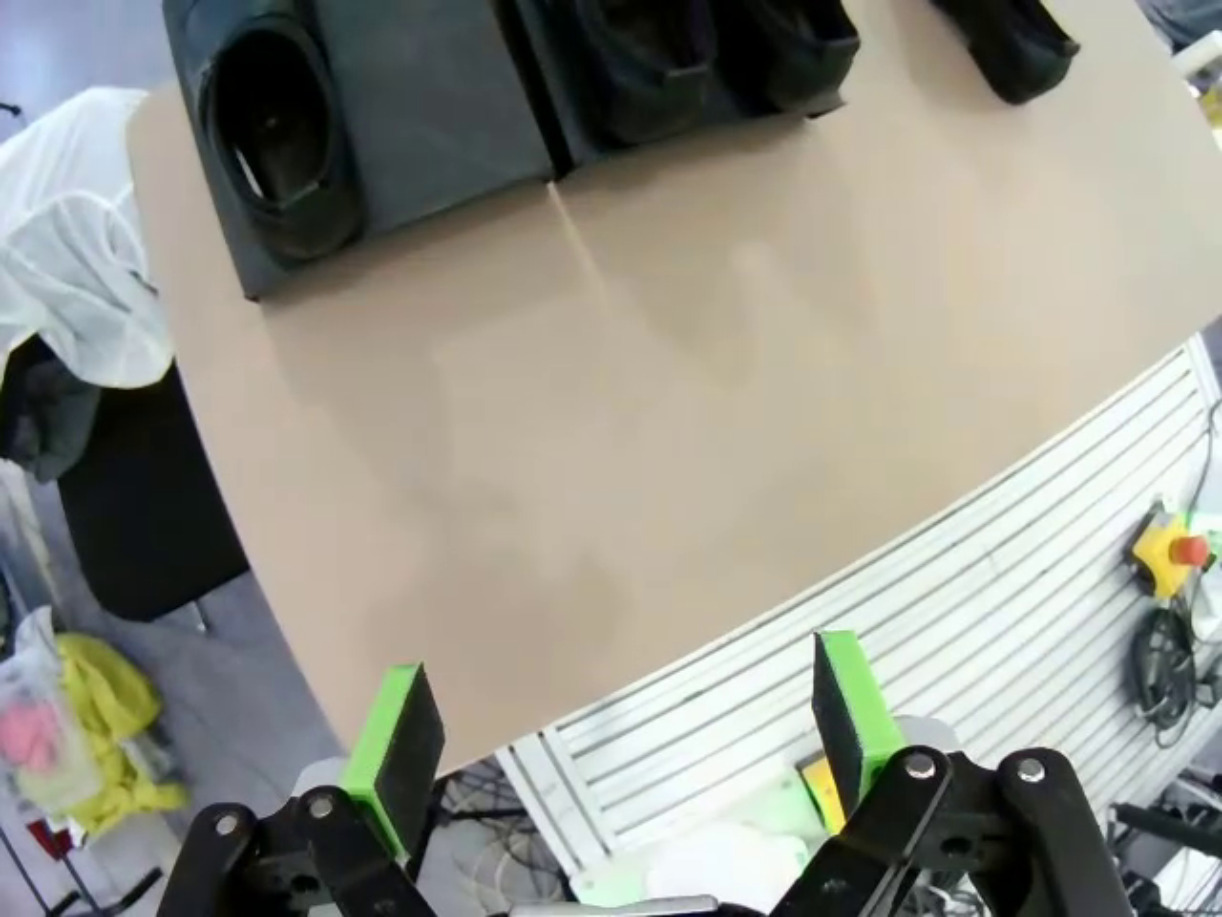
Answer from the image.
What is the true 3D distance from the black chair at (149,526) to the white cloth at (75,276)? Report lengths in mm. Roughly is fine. 392 mm
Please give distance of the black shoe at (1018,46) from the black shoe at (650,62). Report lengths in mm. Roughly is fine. 414 mm
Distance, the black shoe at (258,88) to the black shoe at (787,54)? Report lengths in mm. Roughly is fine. 316 mm
